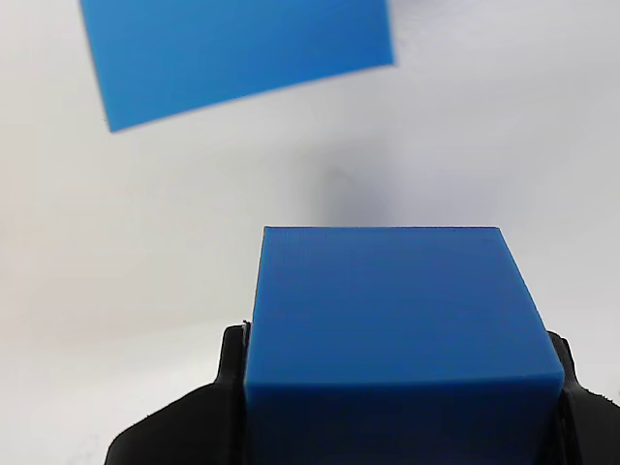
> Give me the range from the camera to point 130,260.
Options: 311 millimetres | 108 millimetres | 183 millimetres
183 millimetres
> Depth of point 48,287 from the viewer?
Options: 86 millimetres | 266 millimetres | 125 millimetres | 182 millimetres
182 millimetres
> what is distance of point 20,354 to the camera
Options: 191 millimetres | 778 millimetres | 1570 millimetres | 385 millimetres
191 millimetres
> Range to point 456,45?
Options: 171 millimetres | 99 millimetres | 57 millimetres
171 millimetres
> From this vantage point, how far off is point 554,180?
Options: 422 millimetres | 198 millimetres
198 millimetres
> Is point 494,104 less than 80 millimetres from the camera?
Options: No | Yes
No
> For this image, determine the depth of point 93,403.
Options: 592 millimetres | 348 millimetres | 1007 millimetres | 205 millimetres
205 millimetres
